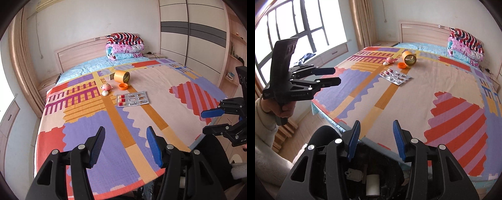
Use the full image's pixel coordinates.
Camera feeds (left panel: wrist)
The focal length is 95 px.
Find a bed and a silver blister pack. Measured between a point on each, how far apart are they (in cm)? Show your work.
Bed: pixel (108, 123), depth ≈ 22.2 cm
Silver blister pack: pixel (132, 99), depth ≈ 27.7 cm
Difference across the image ≈ 8.6 cm
Depth difference = 27.7 - 22.2 = 5.5 cm
Straight-line distance = √(difference across the image² + depth difference²) = √(8.6² + 5.5²) = 10.2 cm
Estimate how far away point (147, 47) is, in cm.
195.0
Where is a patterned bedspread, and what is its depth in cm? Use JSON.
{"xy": [86, 132], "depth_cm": 20.3}
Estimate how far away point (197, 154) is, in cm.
5.6
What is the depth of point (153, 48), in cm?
203.1
